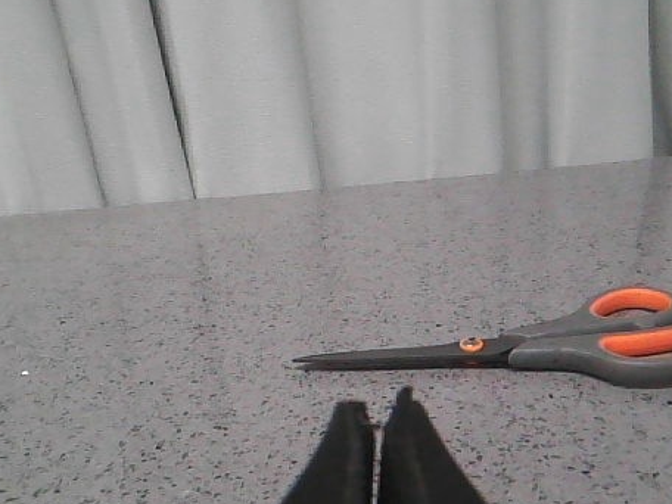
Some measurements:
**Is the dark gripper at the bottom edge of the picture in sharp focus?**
No, the gripper tips look blurry.

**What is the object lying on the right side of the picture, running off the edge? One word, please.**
Scissors

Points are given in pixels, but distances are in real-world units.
**What is the direct line distance between the point at (462, 130) and the point at (503, 333)?**
Roughly 29.9cm.

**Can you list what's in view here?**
A pair of scissors, a speckled grey surface, a pale curtain and dark gripper tips.

**Estimate, in the real 3D scene, the distance from the point at (39, 500) to the scissors @ (554, 347).**
It comes to 21.1cm.

